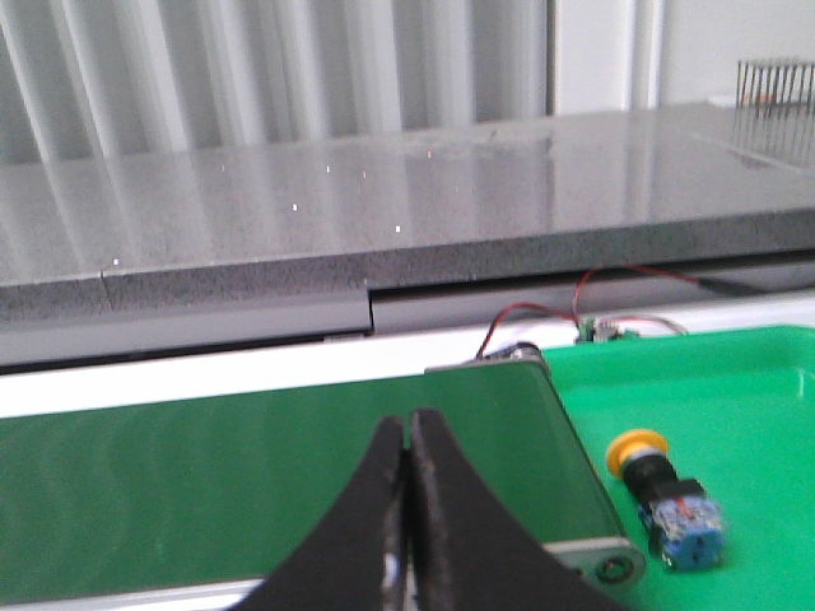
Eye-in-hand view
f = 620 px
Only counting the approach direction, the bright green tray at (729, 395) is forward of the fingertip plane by 0.291m.
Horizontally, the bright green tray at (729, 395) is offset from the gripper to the right.
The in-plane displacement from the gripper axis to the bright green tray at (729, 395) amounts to 0.229m right and 0.155m down.
